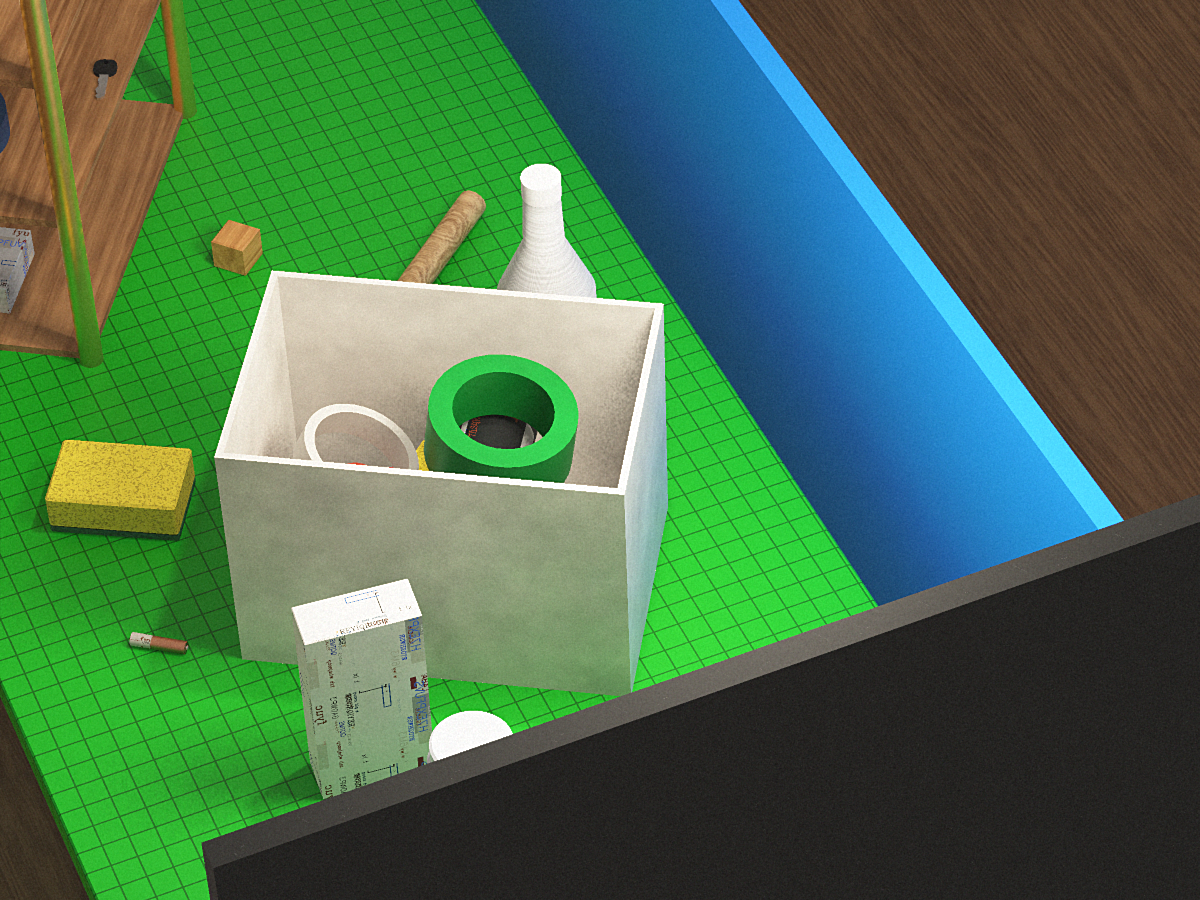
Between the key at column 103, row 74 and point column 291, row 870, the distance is 121 cm.
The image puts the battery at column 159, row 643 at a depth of 303 cm.
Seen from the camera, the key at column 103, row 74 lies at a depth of 328 cm.
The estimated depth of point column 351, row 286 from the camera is 301 cm.
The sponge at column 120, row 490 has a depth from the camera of 311 cm.
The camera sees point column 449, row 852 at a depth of 229 cm.
